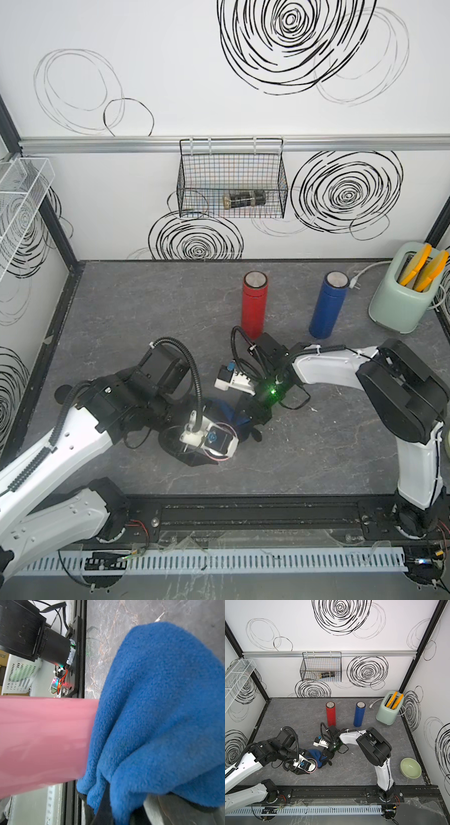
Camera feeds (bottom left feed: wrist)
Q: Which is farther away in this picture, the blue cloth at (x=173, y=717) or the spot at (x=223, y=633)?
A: the spot at (x=223, y=633)
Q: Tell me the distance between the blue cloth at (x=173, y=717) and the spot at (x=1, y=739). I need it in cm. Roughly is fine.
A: about 10 cm
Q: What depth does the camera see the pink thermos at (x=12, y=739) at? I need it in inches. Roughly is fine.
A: about 3 in
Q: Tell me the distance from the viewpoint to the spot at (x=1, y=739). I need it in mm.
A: about 77 mm
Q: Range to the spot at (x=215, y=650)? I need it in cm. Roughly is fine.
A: about 10 cm
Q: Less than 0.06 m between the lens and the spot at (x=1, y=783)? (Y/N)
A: N
